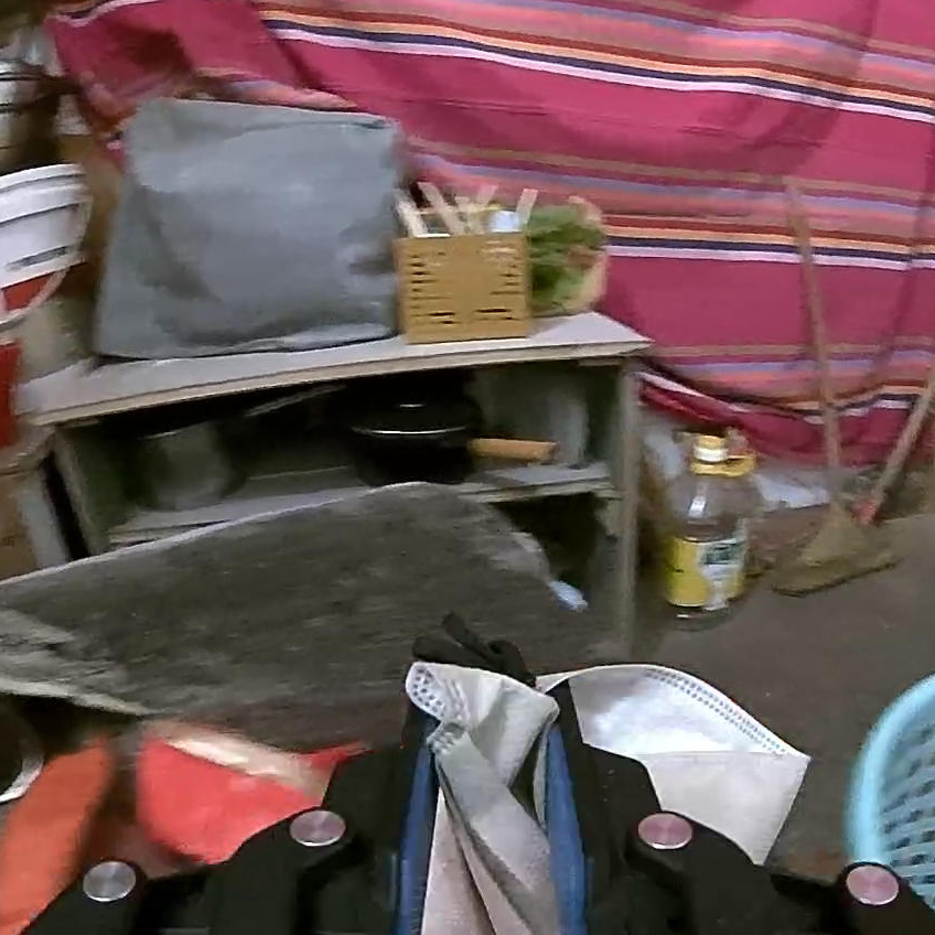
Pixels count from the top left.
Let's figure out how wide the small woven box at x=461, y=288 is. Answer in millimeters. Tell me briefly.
The small woven box at x=461, y=288 has a width of 154 millimeters.
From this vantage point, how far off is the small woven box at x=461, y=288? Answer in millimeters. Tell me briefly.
The camera is separated from the small woven box at x=461, y=288 by 775 millimeters.
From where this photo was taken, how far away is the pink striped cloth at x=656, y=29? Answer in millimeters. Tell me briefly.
The z-distance from the camera to the pink striped cloth at x=656, y=29 is 940 millimeters.
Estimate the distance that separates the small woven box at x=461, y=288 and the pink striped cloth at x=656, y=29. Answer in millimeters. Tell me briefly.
The small woven box at x=461, y=288 and the pink striped cloth at x=656, y=29 are 711 millimeters apart.
